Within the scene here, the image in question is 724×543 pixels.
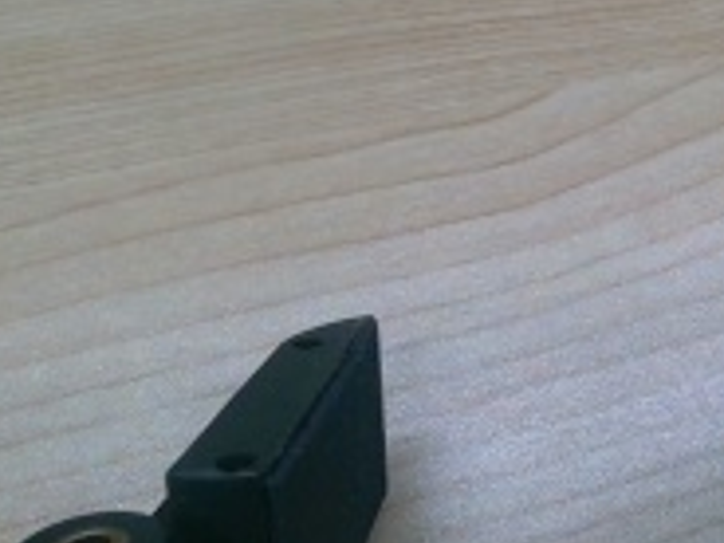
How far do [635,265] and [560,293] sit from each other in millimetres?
12

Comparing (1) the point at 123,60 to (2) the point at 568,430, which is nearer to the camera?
(2) the point at 568,430

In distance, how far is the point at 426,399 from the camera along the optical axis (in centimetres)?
11.7

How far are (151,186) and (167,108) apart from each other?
0.017 meters

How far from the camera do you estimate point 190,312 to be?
132 millimetres

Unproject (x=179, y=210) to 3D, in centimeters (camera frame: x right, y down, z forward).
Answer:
(-2.7, -0.9, 14.3)

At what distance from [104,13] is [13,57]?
0.056 feet

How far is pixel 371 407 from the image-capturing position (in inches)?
3.57

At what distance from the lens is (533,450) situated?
4.35 inches

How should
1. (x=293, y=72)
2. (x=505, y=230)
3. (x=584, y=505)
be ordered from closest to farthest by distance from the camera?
(x=584, y=505) < (x=505, y=230) < (x=293, y=72)

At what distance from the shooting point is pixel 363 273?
0.130m

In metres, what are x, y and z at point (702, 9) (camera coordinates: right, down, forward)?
(0.061, -0.047, 0.148)

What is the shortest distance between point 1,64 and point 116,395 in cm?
7.2

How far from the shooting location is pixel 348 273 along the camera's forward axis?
131 mm

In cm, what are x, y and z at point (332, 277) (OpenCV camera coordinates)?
(-0.4, 0.1, 13.1)

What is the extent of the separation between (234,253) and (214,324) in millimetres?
12

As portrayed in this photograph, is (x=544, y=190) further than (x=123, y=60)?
No

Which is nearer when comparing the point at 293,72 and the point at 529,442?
the point at 529,442

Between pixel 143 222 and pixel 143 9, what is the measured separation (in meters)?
0.048

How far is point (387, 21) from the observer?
158 mm

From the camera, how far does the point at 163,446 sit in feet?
0.397

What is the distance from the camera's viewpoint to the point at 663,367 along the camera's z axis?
11.3 cm

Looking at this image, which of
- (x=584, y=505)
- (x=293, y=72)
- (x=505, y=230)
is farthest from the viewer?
(x=293, y=72)
